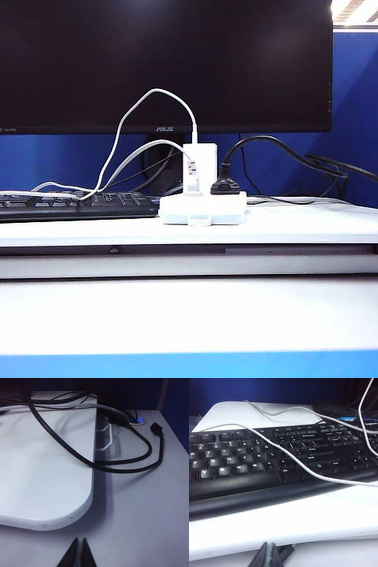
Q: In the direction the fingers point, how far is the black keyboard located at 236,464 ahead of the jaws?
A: About 0.129 m.
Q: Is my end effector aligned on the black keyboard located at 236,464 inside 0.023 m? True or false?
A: False.
